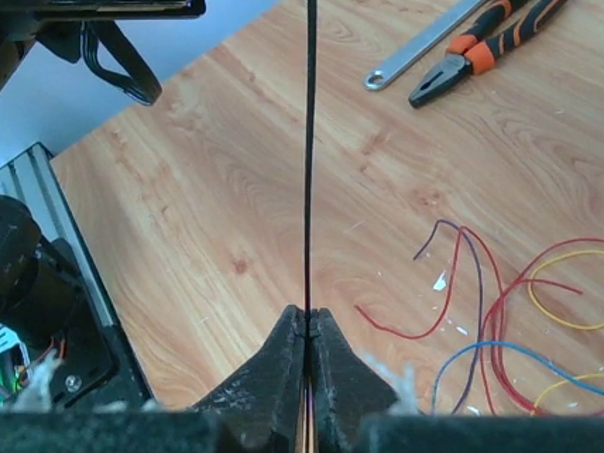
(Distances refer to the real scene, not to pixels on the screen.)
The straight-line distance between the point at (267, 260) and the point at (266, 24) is 14.9 inches.
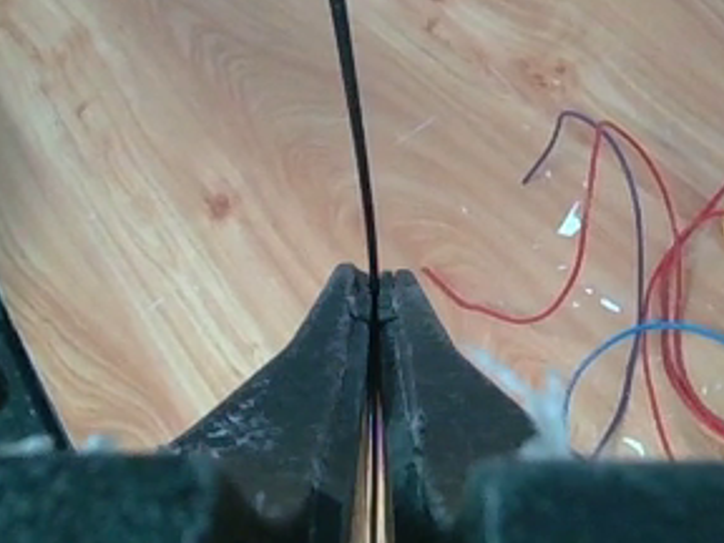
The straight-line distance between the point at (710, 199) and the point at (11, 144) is 15.2 inches.
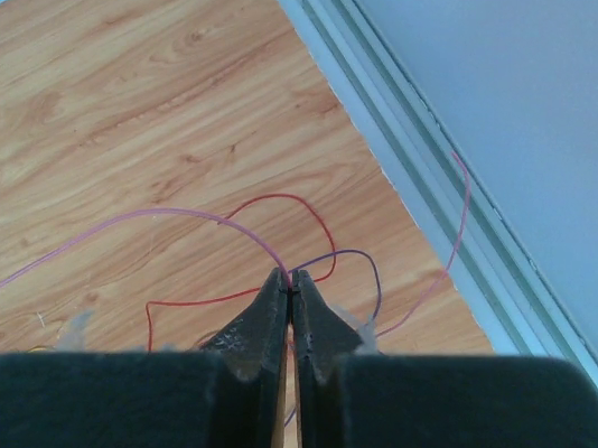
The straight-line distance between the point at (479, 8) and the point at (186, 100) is 9.8 inches.
